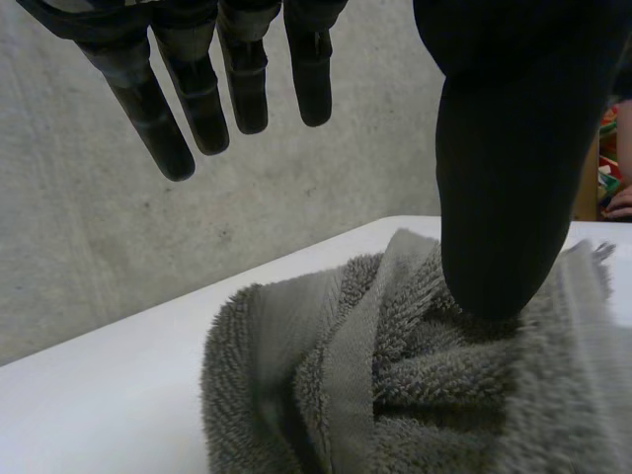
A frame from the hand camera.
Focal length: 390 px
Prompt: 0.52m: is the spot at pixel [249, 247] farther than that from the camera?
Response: Yes.

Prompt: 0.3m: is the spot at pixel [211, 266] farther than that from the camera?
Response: Yes.

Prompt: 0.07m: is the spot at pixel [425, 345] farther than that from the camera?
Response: Yes.

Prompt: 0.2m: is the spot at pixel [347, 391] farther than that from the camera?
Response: No.

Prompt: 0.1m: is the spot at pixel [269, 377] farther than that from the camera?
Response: Yes.

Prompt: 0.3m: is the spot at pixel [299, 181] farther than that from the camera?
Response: Yes.

